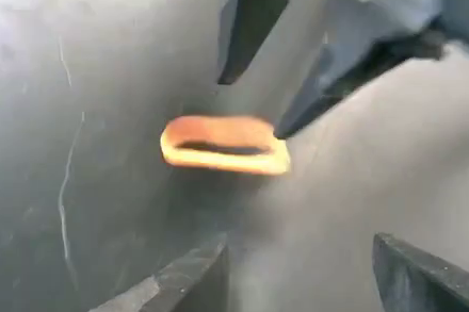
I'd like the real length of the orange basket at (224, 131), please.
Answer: roughly 7.3 centimetres
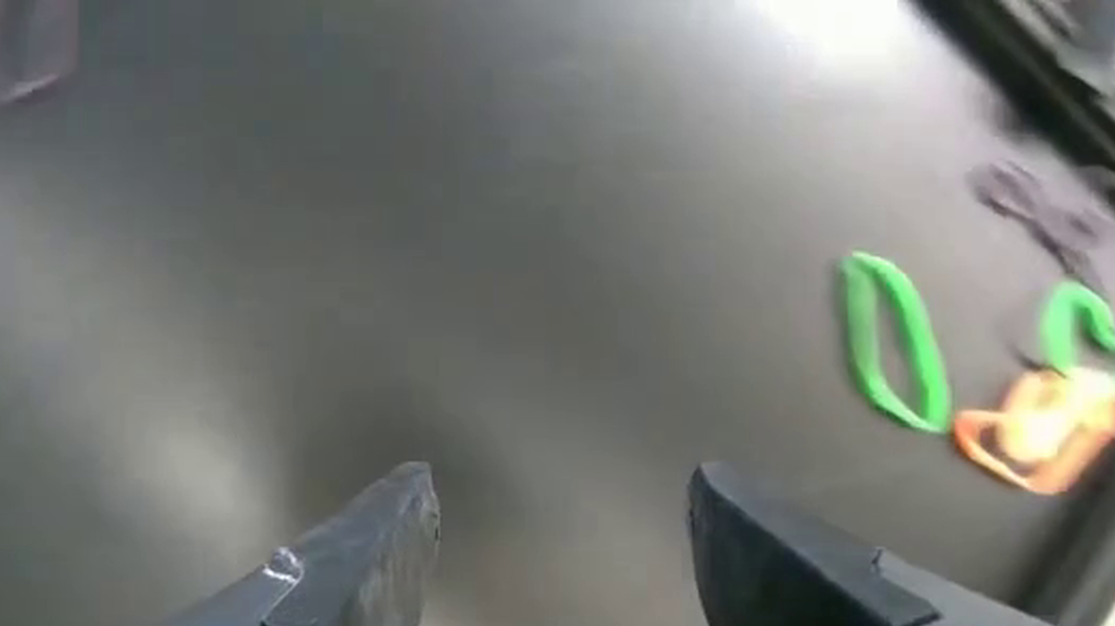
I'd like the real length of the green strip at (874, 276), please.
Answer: roughly 7.8 centimetres
